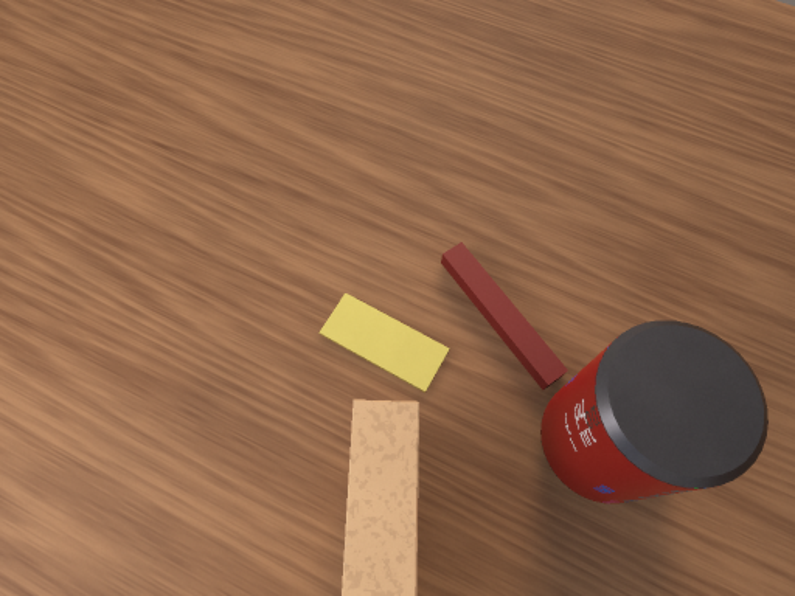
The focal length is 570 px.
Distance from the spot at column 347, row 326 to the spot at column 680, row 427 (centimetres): 20.3
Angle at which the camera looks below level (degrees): 67
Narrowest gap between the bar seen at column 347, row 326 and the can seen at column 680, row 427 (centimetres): 6.9
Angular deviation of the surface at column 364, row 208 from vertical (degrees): 90
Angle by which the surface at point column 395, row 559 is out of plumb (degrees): 90
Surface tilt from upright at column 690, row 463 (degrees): 90
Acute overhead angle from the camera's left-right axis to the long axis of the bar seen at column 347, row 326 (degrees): 30
